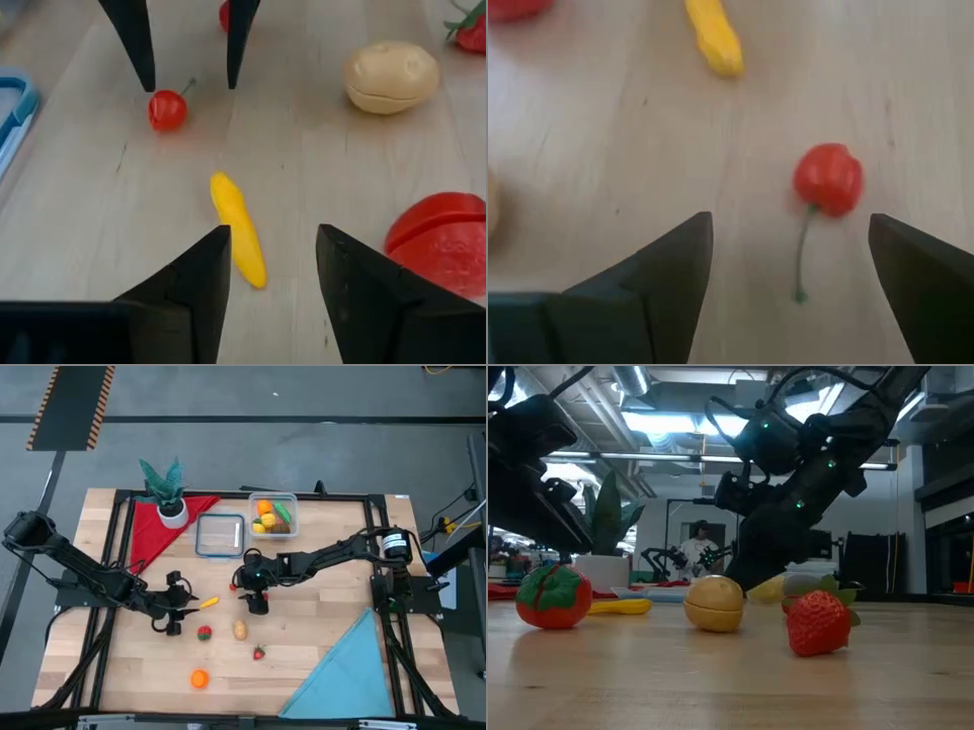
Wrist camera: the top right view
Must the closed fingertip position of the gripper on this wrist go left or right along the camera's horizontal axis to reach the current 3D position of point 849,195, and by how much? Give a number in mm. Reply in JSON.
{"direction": "right", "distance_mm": 23}

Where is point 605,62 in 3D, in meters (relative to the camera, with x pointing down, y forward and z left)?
(-0.054, 0.152, 0.056)

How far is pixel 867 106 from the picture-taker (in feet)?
0.444

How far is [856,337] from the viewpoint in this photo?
0.354 ft

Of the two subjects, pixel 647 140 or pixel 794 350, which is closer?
pixel 794 350

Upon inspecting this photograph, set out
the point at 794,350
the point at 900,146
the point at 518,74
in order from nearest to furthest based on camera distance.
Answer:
the point at 794,350, the point at 900,146, the point at 518,74

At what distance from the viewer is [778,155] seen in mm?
131

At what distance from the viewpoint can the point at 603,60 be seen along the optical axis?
0.152 metres

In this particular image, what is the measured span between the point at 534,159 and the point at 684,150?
6.1cm

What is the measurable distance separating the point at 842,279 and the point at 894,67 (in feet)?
0.313

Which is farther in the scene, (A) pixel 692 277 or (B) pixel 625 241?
(B) pixel 625 241

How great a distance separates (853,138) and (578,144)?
4.45 inches

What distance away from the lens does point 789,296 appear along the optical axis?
0.373 feet

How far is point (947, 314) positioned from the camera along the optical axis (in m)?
0.066

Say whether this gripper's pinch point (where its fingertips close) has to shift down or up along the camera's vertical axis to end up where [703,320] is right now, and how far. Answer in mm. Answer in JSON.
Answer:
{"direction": "down", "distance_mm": 30}

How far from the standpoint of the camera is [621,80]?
5.85 inches

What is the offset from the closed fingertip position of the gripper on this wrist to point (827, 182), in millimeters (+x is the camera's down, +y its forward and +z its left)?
(-18, 5, -15)

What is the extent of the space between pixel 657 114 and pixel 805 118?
0.062m

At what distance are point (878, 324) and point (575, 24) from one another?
0.599 ft

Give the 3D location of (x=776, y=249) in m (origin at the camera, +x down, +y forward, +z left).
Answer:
(0.025, 0.119, -0.017)

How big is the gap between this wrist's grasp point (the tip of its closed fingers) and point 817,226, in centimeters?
1.9

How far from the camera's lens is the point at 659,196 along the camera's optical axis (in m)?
0.130

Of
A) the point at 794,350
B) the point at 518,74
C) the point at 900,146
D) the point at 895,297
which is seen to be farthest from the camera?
the point at 518,74

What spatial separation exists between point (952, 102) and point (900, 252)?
0.290 ft

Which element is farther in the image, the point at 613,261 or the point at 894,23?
the point at 894,23

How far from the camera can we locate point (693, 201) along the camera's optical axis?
128 mm

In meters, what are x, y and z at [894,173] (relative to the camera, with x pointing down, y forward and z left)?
(-0.003, 0.125, -0.065)
